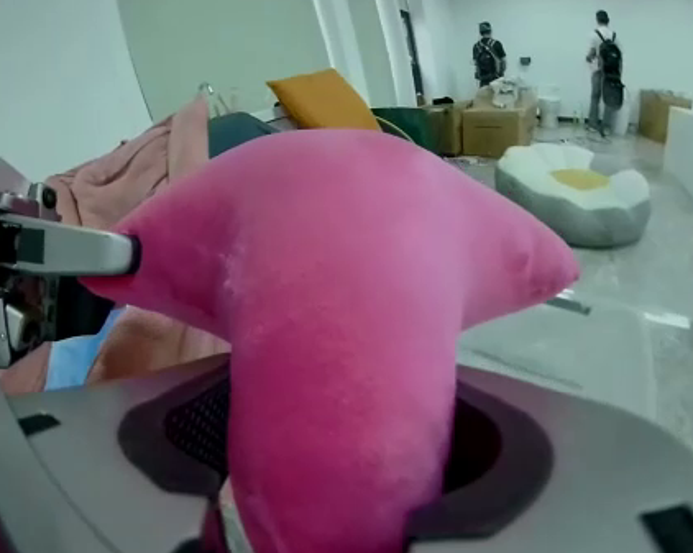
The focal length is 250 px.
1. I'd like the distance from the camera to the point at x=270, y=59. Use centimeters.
121.3 cm
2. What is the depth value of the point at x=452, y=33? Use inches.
101.7 in
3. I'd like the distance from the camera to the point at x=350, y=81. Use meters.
1.657 m
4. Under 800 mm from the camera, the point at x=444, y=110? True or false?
False
